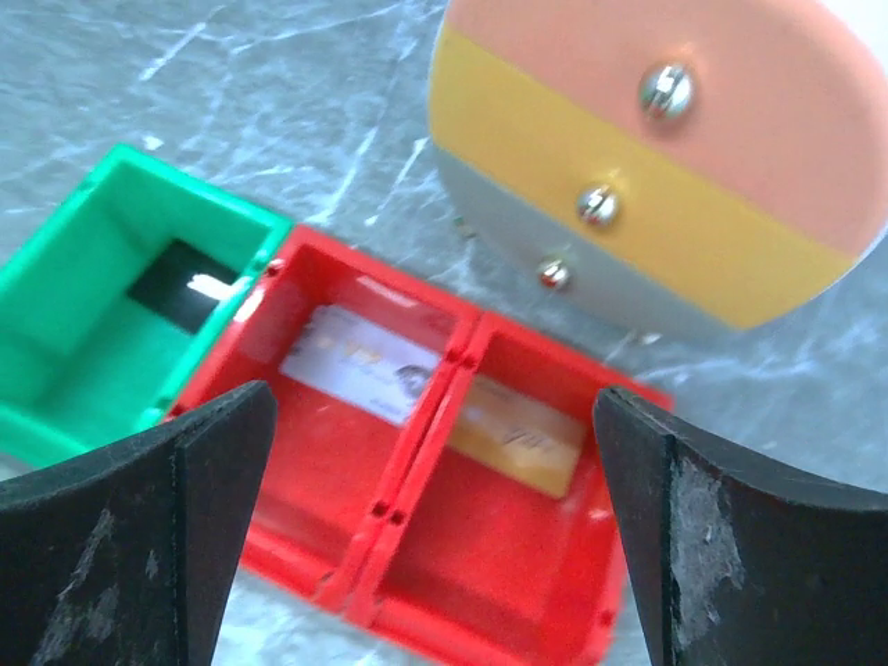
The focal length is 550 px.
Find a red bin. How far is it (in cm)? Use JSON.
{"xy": [500, 557], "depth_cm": 33.6}
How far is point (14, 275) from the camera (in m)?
0.286
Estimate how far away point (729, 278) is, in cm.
27.9
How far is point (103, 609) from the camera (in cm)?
7.7
